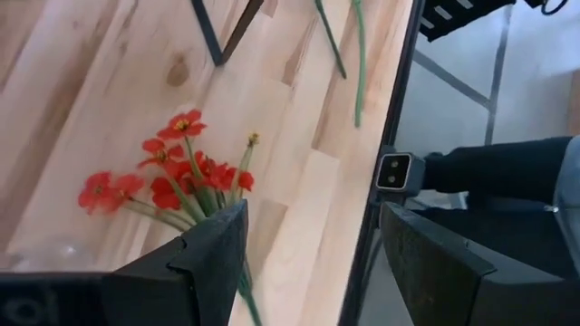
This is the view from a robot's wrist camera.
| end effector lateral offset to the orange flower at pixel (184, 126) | 0.093 m to the left |
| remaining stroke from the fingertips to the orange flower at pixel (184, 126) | 0.125 m |
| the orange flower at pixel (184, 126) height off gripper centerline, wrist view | 0.007 m up |
